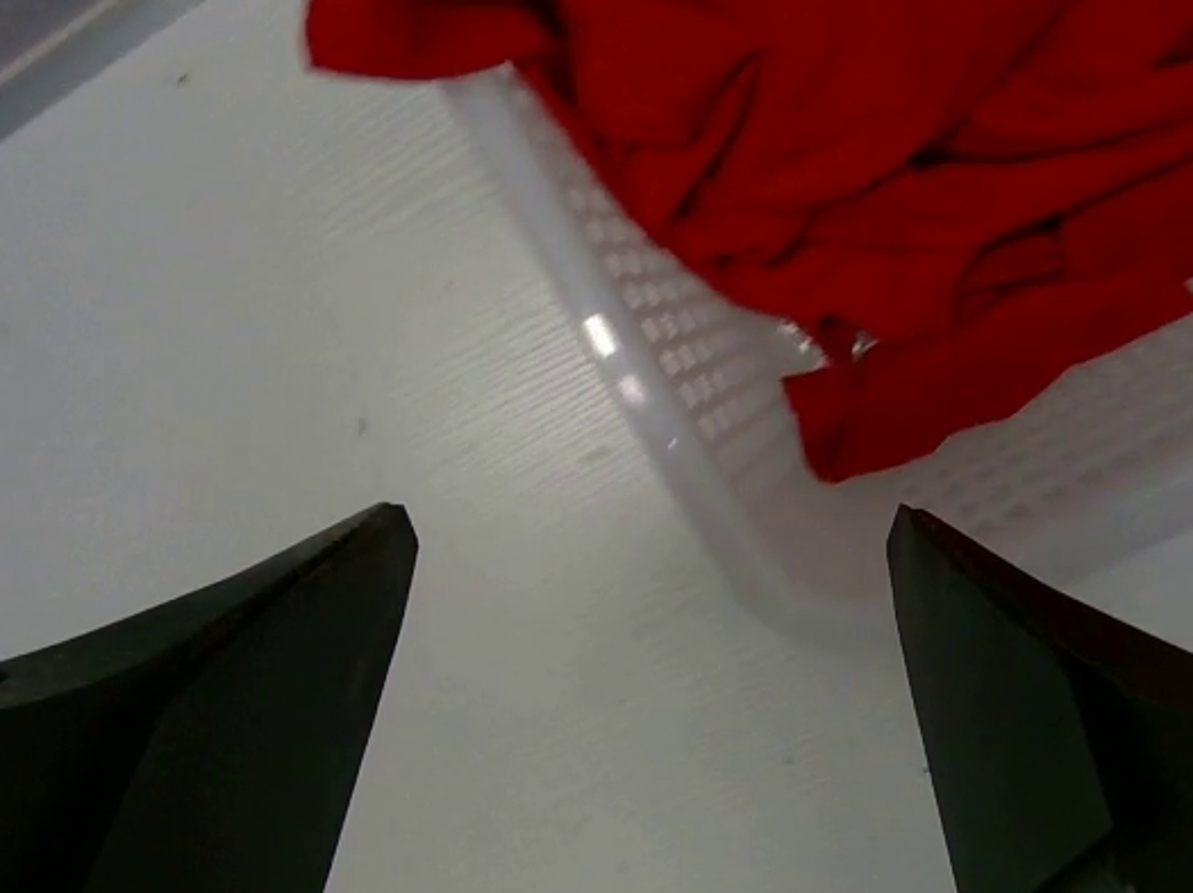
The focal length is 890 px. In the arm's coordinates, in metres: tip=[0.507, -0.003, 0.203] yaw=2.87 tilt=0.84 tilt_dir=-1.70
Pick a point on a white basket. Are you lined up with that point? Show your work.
White basket: at (687, 407)
Where the gripper would land if lowered straight down: (715, 477)
Error right in the image ≈ -0.009 m
Error up in the image ≈ 0.017 m
Image right, in the arm's axes = (cos(yaw), sin(yaw)) = (cos(2.87), sin(2.87)) = (-0.963, 0.268)
Image up, in the arm's axes = (-sin(yaw), cos(yaw)) = (-0.268, -0.963)
Move = error right × image right + error up × image up = -0.009 × (-0.963, 0.268) + 0.017 × (-0.268, -0.963) = (0.004, -0.019) m
New position = tip + move = (0.507, -0.003) + (0.004, -0.019) = (0.511, -0.022) m
Distance to move = √(0.004² + (-0.019)²) = 0.019 m
Lined up (within 0.02 m)? 0.019 < 0.02, so yes
